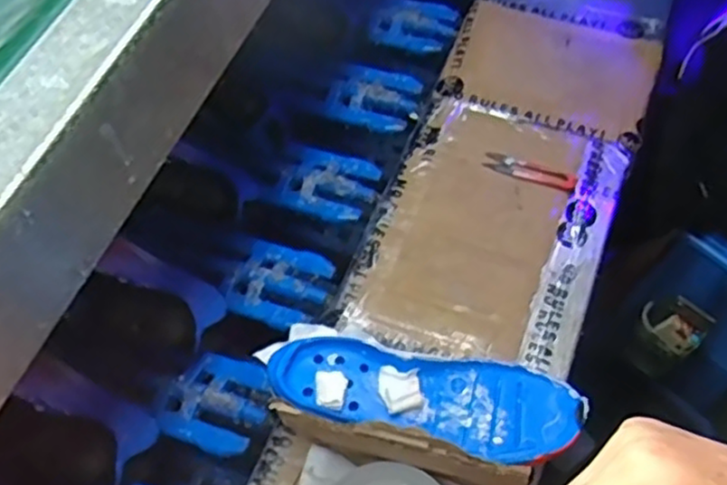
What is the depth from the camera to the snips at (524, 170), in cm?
77.3
